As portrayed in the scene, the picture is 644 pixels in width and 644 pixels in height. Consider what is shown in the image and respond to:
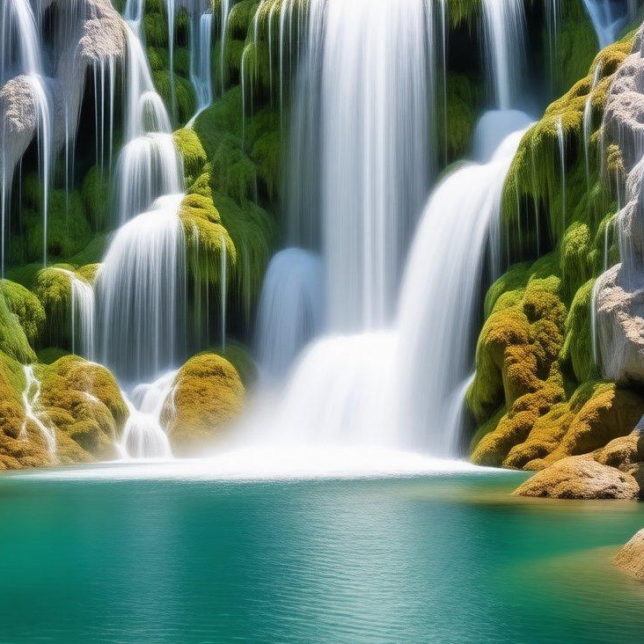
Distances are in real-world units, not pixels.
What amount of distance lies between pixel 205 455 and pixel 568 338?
11.1 m

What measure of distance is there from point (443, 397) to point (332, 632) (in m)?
20.5

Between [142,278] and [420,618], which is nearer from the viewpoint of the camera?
[420,618]

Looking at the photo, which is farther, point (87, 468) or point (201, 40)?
point (201, 40)

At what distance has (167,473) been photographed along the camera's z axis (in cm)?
2202

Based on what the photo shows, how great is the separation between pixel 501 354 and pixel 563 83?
1502 cm

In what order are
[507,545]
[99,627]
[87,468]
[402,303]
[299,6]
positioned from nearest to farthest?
[99,627] → [507,545] → [87,468] → [402,303] → [299,6]

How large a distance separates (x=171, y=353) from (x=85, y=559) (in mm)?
22009

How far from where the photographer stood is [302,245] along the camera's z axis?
1415 inches

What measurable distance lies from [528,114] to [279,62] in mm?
9228

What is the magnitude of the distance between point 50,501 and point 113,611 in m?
8.50

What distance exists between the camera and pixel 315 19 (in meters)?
36.9

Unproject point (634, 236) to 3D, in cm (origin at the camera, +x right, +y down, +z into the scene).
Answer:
(664, -182, 2146)

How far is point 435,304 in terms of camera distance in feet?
95.2

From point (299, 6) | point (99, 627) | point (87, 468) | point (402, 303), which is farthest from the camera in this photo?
point (299, 6)

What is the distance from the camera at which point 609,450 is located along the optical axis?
1802 cm

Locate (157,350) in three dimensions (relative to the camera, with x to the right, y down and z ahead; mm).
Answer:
(-5264, 917, 32134)

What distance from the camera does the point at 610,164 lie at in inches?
944

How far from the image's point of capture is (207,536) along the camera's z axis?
12.0 m

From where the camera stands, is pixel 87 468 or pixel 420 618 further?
pixel 87 468

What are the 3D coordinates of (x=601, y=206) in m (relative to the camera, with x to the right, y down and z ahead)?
(6.73, -2.79, 24.35)

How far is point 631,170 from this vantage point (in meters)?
22.8

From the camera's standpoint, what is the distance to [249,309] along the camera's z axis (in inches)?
1322
